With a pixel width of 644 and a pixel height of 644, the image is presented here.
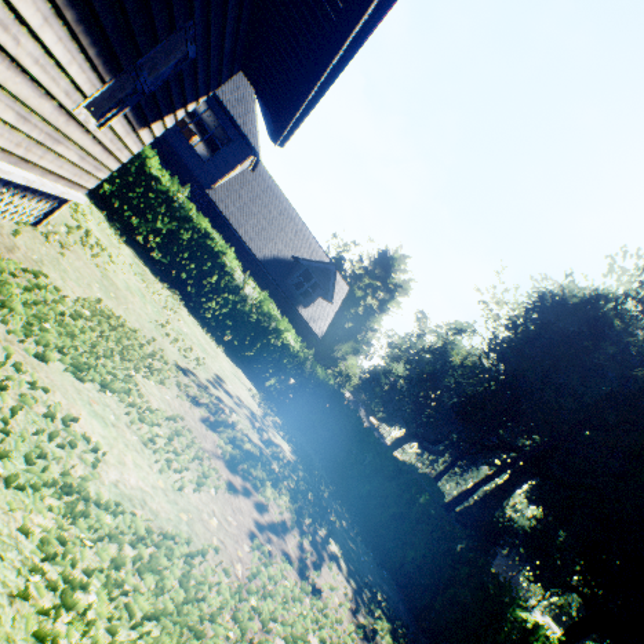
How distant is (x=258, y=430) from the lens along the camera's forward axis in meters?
10.4

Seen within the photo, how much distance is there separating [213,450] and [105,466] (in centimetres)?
312

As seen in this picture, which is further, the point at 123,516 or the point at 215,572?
the point at 215,572

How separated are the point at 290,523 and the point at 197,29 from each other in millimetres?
7128

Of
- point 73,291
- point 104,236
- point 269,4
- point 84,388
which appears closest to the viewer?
point 84,388

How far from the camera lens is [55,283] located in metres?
6.38

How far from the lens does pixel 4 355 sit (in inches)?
145

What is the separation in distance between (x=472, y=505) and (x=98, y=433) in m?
46.1

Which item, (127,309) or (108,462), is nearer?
(108,462)

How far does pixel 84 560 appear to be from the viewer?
2788mm

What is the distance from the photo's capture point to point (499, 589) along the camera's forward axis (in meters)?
9.89

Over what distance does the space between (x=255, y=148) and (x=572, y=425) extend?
27.9 metres

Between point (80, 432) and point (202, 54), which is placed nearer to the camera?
point (80, 432)

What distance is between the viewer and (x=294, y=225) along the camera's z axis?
30318 mm

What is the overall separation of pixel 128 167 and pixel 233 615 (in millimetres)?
14755

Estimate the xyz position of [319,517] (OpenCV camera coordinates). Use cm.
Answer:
(-6, 430, 925)

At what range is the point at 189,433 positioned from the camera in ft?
20.2

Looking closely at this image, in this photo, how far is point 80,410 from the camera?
13.6ft

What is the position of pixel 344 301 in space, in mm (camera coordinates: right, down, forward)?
(3141, -2701, 64202)

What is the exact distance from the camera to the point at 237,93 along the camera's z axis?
84.4 feet

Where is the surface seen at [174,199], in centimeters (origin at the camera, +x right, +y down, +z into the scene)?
(-510, -415, 1570)

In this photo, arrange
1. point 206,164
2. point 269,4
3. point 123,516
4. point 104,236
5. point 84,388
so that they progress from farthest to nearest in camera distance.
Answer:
point 206,164, point 104,236, point 269,4, point 84,388, point 123,516

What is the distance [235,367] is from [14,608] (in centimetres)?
1238
